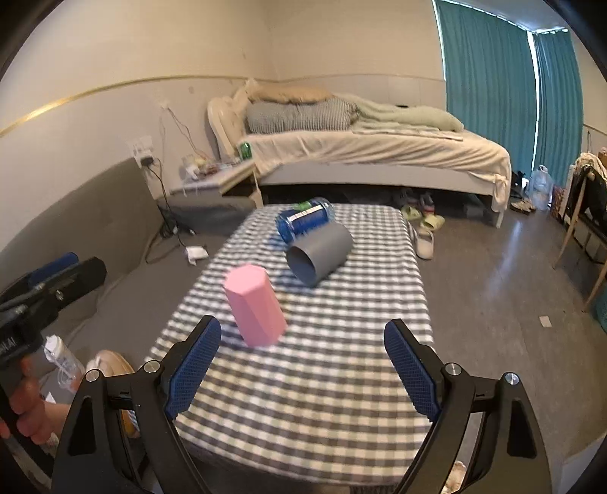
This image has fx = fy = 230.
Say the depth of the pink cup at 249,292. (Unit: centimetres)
24.7
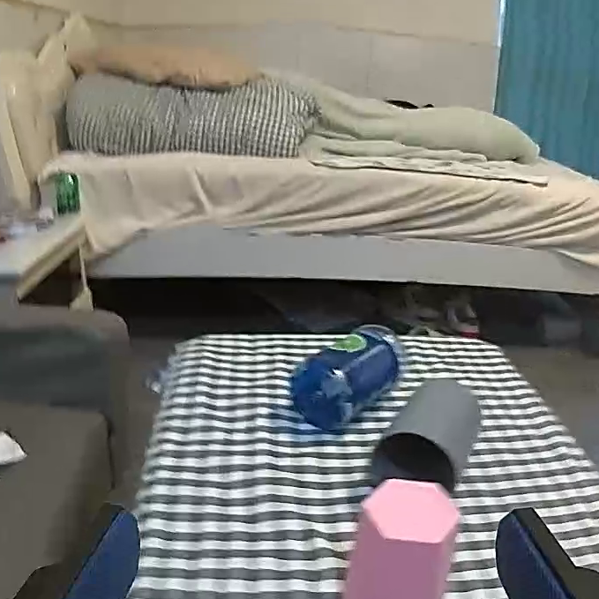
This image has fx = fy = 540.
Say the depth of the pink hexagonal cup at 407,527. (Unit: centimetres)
26.7
